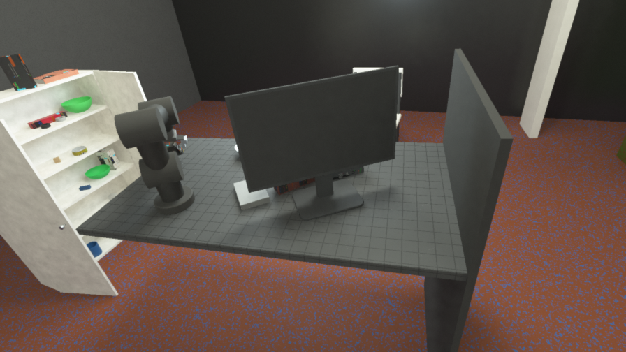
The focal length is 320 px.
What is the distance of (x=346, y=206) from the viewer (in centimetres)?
105.8

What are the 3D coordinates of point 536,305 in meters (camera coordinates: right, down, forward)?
(1.178, 0.682, 1.697)

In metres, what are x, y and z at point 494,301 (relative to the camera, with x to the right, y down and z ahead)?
(0.979, 0.677, 1.741)

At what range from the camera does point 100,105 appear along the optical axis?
2244 mm

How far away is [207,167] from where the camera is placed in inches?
54.94

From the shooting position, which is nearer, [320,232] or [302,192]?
[320,232]

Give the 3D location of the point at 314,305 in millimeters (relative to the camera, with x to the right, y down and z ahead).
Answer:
(10, 735, 1828)

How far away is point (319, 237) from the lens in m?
0.96

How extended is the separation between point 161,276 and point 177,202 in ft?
4.13

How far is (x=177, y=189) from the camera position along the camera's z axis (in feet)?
3.71

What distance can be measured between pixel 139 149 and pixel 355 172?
73.9 centimetres

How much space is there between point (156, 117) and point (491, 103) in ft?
2.92

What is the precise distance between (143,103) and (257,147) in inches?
21.08

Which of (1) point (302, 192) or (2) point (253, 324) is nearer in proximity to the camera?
(1) point (302, 192)

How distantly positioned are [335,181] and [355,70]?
1871 millimetres

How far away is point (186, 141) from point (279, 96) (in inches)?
25.90

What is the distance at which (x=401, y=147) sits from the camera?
4.501 ft

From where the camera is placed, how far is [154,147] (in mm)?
999

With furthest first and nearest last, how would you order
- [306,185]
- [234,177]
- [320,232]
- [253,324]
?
1. [253,324]
2. [234,177]
3. [306,185]
4. [320,232]

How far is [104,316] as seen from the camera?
6.261ft

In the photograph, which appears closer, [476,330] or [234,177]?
[234,177]

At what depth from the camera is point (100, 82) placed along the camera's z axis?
213.2 centimetres

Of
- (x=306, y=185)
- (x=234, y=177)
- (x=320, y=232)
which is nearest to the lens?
(x=320, y=232)
